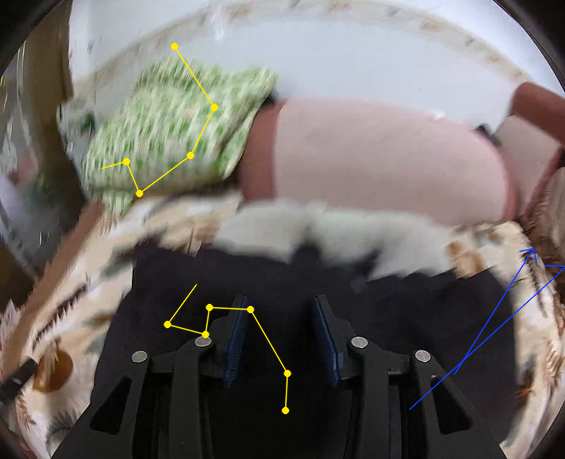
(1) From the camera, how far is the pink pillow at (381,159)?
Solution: 37.2 centimeters.
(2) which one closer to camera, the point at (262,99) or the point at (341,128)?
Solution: The point at (341,128).
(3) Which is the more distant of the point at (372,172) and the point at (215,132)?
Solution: The point at (372,172).
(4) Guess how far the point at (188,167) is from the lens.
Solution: 35.1 centimeters.
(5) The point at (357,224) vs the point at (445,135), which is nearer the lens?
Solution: The point at (357,224).
